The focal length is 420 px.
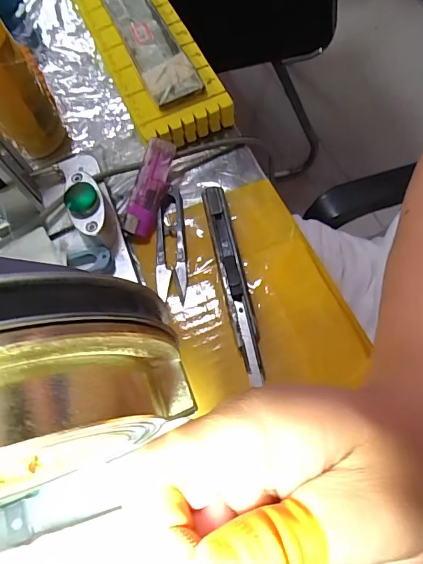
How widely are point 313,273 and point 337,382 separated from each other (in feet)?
0.27

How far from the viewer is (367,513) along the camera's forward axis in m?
0.12

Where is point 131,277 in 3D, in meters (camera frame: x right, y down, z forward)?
(-0.059, -0.004, 0.306)

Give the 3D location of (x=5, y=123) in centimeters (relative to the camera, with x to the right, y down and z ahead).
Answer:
(-16.9, -13.0, 34.5)

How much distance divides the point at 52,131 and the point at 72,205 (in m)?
0.12

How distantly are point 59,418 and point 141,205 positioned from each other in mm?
245

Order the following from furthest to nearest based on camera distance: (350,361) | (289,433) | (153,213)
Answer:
(153,213) > (350,361) > (289,433)

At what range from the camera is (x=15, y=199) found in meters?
0.30

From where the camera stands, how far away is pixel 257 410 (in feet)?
0.44

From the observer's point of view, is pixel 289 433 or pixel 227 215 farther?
pixel 227 215

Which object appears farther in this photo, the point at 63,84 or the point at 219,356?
the point at 63,84

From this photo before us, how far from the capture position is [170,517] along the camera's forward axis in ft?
0.39

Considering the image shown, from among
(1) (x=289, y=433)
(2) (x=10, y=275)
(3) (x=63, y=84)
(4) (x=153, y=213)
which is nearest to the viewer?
(2) (x=10, y=275)

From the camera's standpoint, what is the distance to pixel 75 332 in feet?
0.35

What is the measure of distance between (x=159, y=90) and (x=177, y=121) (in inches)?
1.25

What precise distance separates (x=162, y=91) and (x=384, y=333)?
26.9 centimetres

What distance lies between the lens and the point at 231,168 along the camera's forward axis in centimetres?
35.4

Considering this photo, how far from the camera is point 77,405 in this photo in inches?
4.23

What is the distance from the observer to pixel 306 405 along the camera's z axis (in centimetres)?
13.4

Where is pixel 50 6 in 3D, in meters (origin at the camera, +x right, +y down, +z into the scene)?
(-0.183, -0.314, 0.477)

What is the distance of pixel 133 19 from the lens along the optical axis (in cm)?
39.7

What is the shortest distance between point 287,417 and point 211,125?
11.55 inches

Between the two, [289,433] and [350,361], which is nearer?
[289,433]
